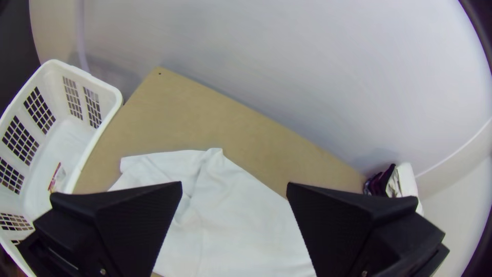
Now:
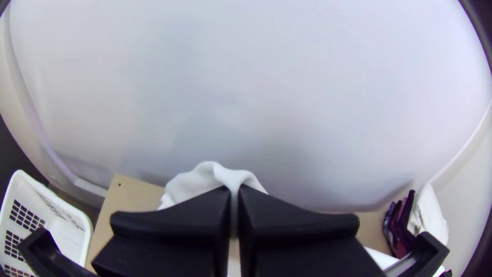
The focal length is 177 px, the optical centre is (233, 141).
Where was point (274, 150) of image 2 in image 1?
[290, 70]
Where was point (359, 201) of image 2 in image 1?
[345, 158]
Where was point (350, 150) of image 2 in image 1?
[343, 90]
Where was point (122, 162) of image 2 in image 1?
[162, 63]
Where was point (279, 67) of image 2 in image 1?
[305, 12]
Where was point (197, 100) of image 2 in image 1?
[249, 18]
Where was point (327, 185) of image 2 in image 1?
[322, 123]
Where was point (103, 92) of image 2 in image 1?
out of view
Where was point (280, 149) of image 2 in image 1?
[294, 70]
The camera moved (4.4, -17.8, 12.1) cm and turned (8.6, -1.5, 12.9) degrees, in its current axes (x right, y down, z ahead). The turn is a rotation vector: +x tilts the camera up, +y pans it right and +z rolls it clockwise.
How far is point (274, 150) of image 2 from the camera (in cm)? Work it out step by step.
Match in image 1: (290, 70)
Lens distortion: too large to triangulate
Depth by eye ≈ 34.6 cm
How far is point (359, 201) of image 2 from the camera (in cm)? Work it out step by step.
Match in image 1: (345, 158)
Lens distortion: too large to triangulate
Depth by eye ≈ 54.2 cm
